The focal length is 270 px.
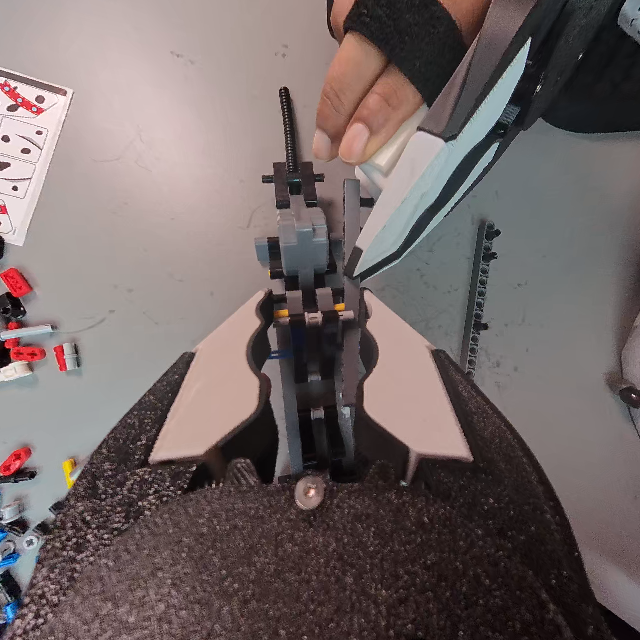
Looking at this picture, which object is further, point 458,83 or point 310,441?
point 310,441

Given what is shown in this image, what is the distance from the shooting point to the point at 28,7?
0.571 ft

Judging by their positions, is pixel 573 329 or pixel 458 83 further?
pixel 573 329

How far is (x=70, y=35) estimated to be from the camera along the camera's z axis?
176 millimetres

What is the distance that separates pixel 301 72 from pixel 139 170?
0.13 meters

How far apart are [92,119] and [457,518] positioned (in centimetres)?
27.0

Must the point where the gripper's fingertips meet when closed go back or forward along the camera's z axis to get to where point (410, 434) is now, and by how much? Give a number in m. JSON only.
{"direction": "back", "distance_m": 0.086}

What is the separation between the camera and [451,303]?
19.1 cm

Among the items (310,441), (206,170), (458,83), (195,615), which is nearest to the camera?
(195,615)

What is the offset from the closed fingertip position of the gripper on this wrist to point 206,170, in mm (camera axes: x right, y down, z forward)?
(-76, -86, 27)

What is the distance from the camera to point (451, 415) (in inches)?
2.81

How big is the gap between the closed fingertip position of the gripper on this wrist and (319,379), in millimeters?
48

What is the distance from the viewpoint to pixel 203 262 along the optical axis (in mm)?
176

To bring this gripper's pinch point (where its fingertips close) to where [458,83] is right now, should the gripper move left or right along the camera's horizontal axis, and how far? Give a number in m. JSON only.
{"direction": "right", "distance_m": 0.049}

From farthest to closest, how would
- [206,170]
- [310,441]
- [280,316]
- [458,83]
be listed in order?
[206,170]
[310,441]
[280,316]
[458,83]

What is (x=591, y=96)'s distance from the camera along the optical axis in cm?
19.0

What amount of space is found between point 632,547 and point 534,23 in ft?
1.04

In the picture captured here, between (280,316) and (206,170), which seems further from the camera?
(206,170)

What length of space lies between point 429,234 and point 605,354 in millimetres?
159

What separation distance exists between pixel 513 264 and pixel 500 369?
0.08 metres

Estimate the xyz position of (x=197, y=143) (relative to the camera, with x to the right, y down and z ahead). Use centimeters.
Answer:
(-8.2, -11.9, 18.0)

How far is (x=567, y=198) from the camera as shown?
0.20 m

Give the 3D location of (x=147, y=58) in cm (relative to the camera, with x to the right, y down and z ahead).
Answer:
(-11.6, -17.5, 18.0)

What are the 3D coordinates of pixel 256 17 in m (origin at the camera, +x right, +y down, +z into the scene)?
(-0.045, -0.214, 0.190)

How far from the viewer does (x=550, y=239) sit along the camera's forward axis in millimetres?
201

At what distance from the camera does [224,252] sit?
178 mm

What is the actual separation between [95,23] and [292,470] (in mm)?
315
